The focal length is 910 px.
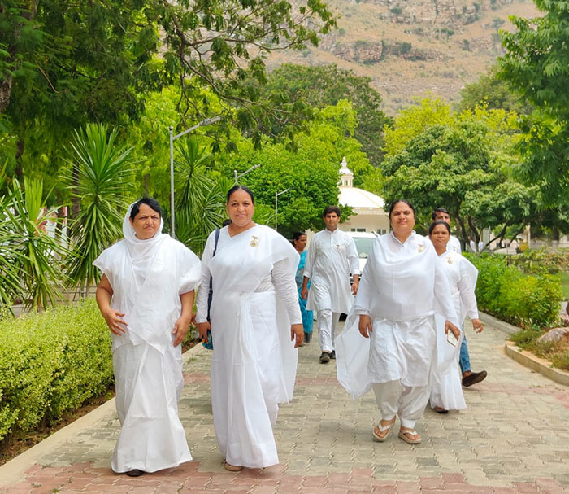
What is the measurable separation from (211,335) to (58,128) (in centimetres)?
948

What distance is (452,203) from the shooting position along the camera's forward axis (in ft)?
133

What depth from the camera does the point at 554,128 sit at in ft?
79.4

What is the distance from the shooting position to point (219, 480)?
244 inches

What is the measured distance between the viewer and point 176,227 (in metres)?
22.3

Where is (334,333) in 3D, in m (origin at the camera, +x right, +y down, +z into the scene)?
(0.75, 1.29, 13.66)

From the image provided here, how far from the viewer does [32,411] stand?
7.44 meters

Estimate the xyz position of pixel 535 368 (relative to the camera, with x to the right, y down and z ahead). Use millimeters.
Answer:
(3315, 1601, 12070)

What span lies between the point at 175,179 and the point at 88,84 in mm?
15558

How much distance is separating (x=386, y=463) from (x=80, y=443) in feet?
8.26

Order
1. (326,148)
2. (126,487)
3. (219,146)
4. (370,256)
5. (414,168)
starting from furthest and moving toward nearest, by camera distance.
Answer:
(326,148), (414,168), (219,146), (370,256), (126,487)

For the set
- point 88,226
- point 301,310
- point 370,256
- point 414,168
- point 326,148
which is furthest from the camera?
point 326,148

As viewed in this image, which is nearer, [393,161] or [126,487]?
[126,487]

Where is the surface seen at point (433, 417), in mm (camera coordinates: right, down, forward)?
(1426, 1624, 8727)

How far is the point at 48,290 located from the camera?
9.86 metres

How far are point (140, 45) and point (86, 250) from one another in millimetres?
5105

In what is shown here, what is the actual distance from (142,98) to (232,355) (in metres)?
10.5

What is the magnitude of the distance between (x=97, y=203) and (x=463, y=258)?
494cm

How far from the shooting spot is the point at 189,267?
669 centimetres

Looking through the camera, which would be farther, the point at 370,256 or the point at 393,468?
the point at 370,256

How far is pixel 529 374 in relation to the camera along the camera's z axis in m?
11.7

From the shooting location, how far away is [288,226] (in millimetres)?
61406
